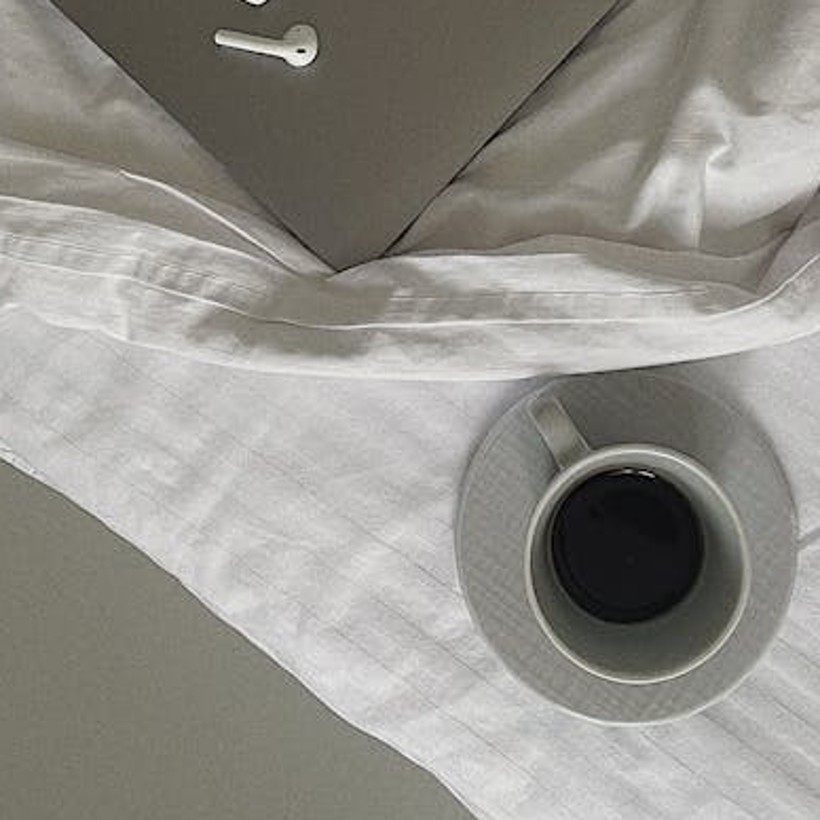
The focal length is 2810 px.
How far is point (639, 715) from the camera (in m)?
1.099
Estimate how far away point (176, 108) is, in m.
1.160
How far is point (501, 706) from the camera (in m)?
1.138
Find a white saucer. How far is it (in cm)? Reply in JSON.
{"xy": [613, 425], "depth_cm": 113.6}
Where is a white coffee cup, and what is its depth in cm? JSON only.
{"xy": [677, 622], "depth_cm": 109.9}
